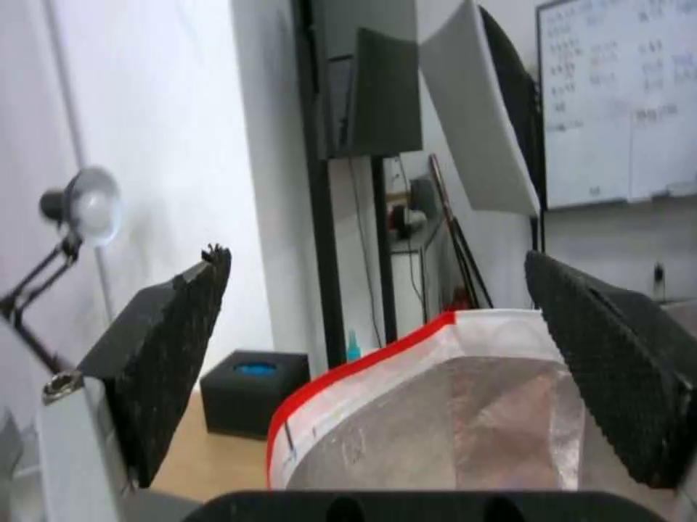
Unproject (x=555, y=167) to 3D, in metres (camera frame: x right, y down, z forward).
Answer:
(1.368, -0.474, 2.322)

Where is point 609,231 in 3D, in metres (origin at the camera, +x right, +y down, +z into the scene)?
(1.813, -0.162, 2.438)

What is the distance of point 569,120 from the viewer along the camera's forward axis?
87.70 inches

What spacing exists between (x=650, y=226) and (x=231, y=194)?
2.77 metres

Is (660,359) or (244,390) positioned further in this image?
(244,390)

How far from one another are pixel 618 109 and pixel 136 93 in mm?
2539

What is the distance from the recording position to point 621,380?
79 mm

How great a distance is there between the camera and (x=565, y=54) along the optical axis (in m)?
2.16

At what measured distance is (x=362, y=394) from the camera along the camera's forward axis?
8.53 inches

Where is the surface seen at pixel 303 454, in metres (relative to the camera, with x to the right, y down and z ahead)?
(-0.026, 0.082, 0.202)

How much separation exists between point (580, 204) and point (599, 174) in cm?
16.9

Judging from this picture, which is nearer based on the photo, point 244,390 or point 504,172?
point 244,390

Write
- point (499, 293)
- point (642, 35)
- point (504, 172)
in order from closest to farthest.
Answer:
1. point (504, 172)
2. point (642, 35)
3. point (499, 293)

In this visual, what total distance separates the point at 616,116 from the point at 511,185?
1241mm

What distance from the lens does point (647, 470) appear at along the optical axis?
72 millimetres

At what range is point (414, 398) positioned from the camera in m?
0.26

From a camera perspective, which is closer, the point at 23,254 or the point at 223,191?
the point at 223,191

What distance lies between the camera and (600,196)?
225.1 centimetres

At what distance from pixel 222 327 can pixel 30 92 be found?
69.8 centimetres

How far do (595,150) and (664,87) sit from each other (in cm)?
39.9

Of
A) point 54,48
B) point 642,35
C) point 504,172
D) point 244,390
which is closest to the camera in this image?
point 244,390

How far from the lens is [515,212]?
61.62 inches

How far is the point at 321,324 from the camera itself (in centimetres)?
102.6
